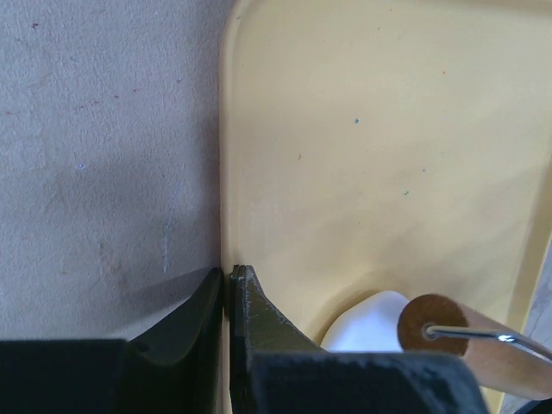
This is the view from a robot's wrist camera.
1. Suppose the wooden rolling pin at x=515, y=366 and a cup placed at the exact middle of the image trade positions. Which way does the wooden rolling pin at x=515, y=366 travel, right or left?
left
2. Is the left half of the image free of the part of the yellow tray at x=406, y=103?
yes
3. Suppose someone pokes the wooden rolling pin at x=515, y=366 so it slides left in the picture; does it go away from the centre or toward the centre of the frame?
toward the centre
